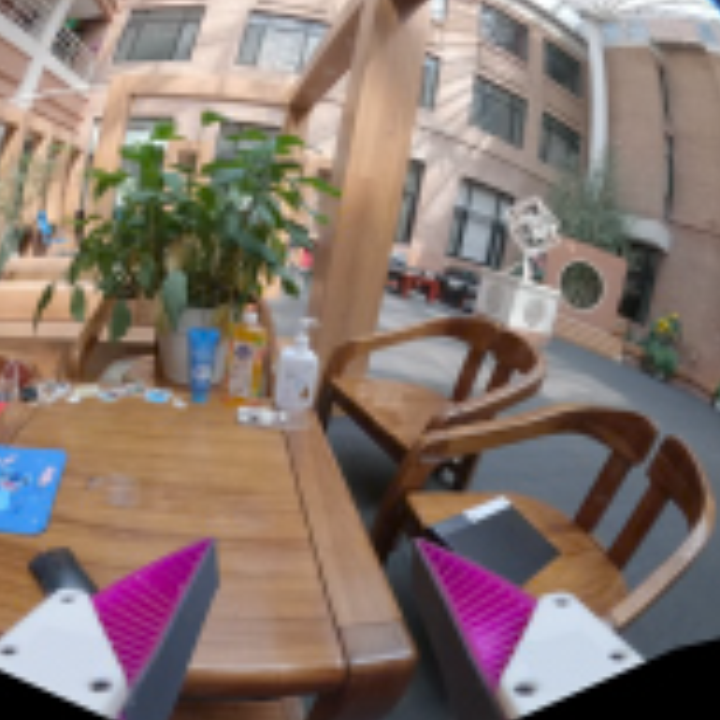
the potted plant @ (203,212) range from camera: 125.0 cm
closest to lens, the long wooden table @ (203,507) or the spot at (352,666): the spot at (352,666)
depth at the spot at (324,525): 55.0 cm
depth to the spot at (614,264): 712.6 cm
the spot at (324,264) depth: 200.6 cm
